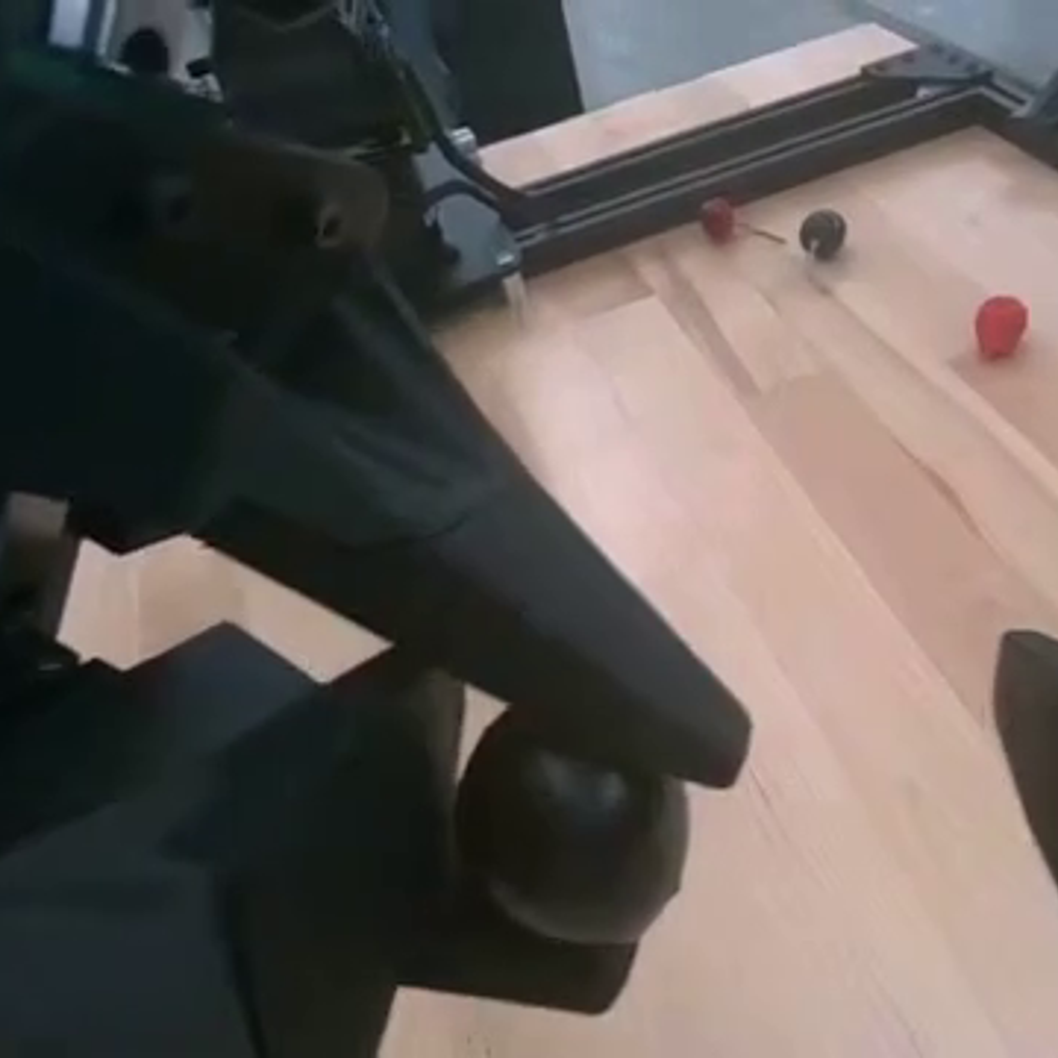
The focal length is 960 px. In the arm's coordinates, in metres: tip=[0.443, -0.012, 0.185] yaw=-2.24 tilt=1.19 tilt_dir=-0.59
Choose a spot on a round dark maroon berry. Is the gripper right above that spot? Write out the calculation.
Round dark maroon berry: pixel (568, 833)
Where the gripper would land: below the image
Error right in the image ≈ -0.019 m
Error up in the image ≈ -0.018 m (measured parallel to the ground, though from here the point appears above the landing spot)
Image right, in the arm's axes = (cos(yaw), sin(yaw)) = (cos(-2.24), sin(-2.24)) = (-0.620, -0.784)
Image up, in the arm's axes = (-sin(yaw), cos(yaw)) = (0.784, -0.620)
Move = error right × image right + error up × image up = -0.019 × (-0.620, -0.784) + (-0.018) × (0.784, -0.620) = (-0.002, 0.026) m
Target = tip + move = (0.443, -0.012) + (-0.002, 0.026) = (0.441, 0.014) m
Length of the move = √((-0.002)² + 0.026²) = 0.026 m
Lined up (within 0.02 m)? 0.026 ≥ 0.02, so no
